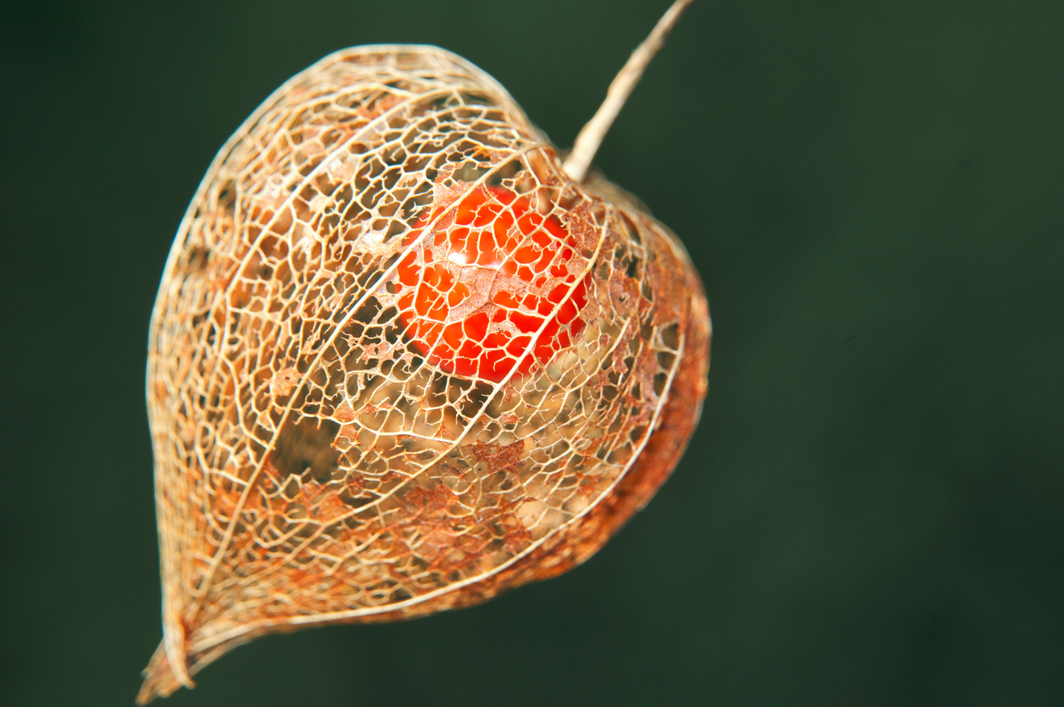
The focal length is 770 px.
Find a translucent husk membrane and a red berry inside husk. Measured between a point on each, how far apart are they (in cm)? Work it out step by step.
Translucent husk membrane: pixel (394, 359), depth: about 5.3 cm
Red berry inside husk: pixel (490, 286), depth: about 5.2 cm
Gap across the image: about 0.8 cm
Depth gap = 5.3 - 5.2 = 0.1 cm
Straight-line distance = sqrt(gap across the image^2 + depth gap^2) = sqrt(0.8^2 + 0.1^2) = 0.8 cm
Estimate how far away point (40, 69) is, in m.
0.08
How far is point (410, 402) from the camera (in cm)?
5.2
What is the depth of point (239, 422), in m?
0.05
